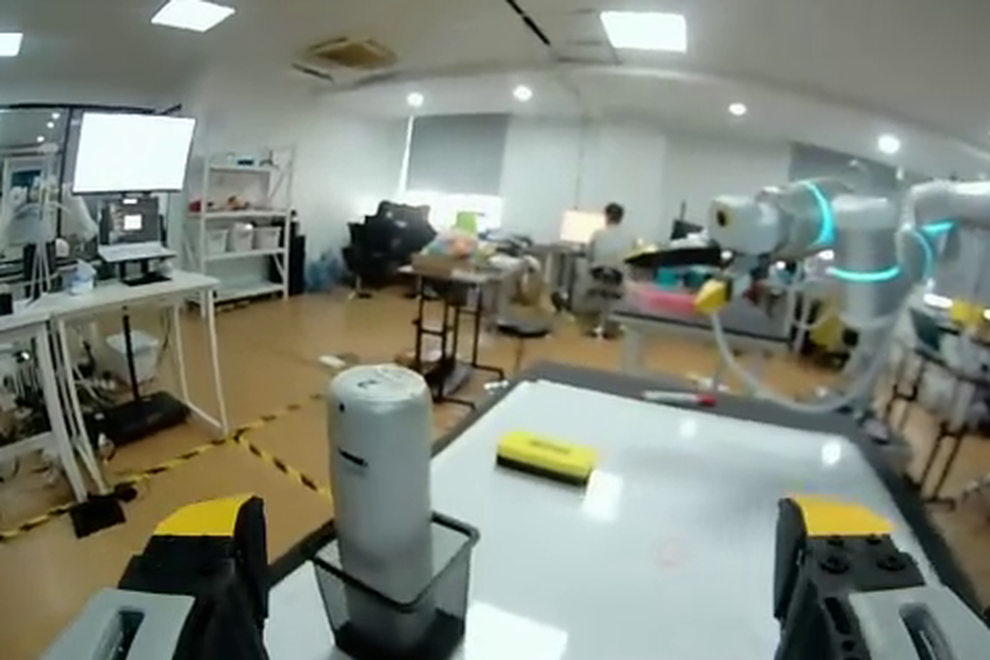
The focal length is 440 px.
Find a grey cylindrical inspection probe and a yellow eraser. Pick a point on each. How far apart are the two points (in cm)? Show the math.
Grey cylindrical inspection probe: pixel (380, 476), depth ≈ 17.8 cm
Yellow eraser: pixel (544, 457), depth ≈ 46.6 cm
Difference across the image ≈ 12.0 cm
Depth difference = 46.6 - 17.8 = 28.8 cm
Straight-line distance = sqrt(difference across the image^2 + depth difference^2) = sqrt(12.0^2 + 28.8^2) = 31.2 cm
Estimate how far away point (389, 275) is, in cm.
541.8
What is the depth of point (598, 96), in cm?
421.8
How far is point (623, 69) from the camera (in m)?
3.46
